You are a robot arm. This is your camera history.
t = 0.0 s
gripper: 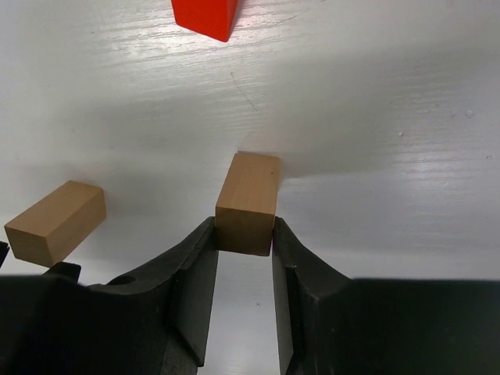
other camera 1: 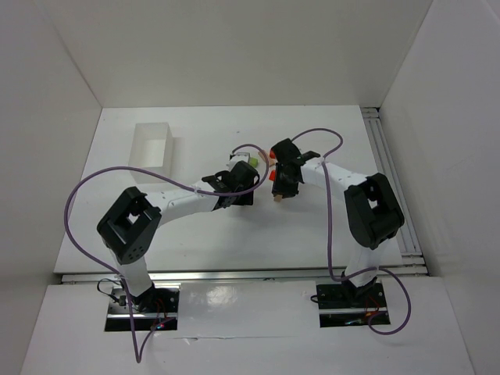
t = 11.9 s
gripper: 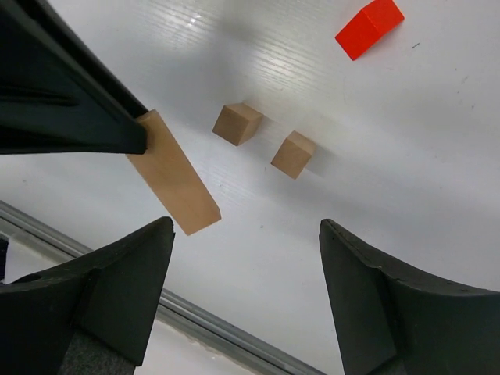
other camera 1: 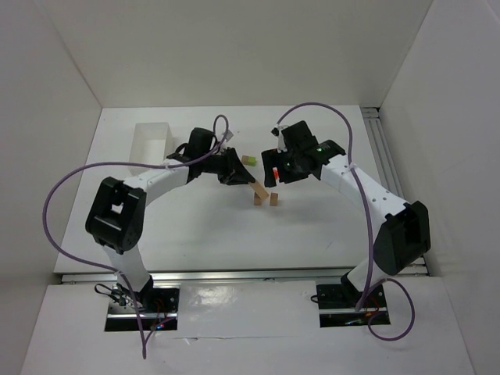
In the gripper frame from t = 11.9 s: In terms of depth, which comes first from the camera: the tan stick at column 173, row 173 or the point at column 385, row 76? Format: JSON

{"value": "tan stick at column 173, row 173"}

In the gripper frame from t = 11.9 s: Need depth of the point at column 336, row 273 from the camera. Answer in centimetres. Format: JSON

{"value_cm": 11.7}

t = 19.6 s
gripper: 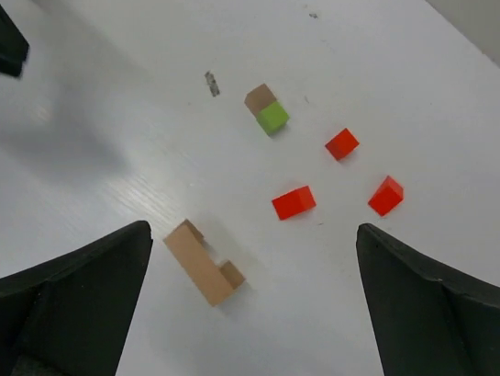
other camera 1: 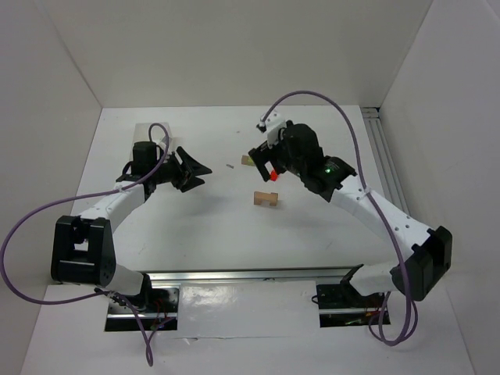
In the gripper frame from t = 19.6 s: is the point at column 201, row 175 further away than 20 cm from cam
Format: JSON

{"value": true}

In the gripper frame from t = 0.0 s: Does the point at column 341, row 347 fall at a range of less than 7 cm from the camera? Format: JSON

{"value": true}

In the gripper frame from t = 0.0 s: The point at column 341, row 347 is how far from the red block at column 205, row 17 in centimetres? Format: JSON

{"value_cm": 13.4}

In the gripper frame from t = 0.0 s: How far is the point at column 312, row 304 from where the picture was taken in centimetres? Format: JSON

{"value_cm": 4.3}

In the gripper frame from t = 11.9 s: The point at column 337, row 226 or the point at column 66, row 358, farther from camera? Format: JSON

{"value": "point at column 337, row 226"}

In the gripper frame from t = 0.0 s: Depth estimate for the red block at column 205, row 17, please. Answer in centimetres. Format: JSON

{"value_cm": 12.9}

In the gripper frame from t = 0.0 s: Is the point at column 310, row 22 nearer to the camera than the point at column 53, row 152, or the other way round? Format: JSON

{"value": "point at column 310, row 22"}

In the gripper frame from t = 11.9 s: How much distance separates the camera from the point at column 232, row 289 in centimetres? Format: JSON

{"value_cm": 35.2}

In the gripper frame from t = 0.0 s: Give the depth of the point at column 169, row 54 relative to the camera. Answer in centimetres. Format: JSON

{"value_cm": 14.7}

